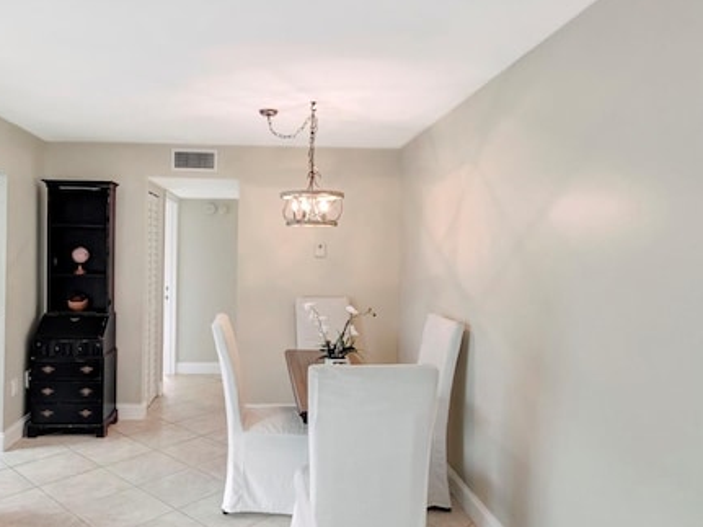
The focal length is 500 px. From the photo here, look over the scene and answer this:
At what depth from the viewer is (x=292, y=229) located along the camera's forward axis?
4461mm

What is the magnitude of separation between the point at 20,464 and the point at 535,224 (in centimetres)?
366

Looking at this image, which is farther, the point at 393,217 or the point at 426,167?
the point at 393,217

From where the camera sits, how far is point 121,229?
13.7 ft

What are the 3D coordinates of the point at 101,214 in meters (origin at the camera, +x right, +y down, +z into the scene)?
(-2.20, -0.43, 4.13)

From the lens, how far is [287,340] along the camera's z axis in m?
4.48

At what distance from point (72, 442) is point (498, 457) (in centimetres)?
313

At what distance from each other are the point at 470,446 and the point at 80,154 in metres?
3.84

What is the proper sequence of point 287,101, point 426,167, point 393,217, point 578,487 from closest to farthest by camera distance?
point 578,487
point 287,101
point 426,167
point 393,217

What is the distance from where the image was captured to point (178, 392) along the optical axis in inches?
206

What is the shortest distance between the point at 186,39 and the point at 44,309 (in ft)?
9.78

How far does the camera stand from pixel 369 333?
4.58 m

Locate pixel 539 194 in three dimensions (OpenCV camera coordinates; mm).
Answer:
(833, -311, 2370)

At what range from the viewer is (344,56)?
240cm

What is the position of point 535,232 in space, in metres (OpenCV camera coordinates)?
(0.83, -0.14, 2.40)

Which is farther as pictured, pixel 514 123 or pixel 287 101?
pixel 287 101

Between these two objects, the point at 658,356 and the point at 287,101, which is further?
the point at 287,101

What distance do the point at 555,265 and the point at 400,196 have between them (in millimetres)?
2493

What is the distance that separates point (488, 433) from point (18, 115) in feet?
12.2

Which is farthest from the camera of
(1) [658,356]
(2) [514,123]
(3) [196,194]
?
(3) [196,194]

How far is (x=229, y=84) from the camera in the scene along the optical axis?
273cm

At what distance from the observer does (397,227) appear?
15.2 ft

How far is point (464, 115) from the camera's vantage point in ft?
10.5
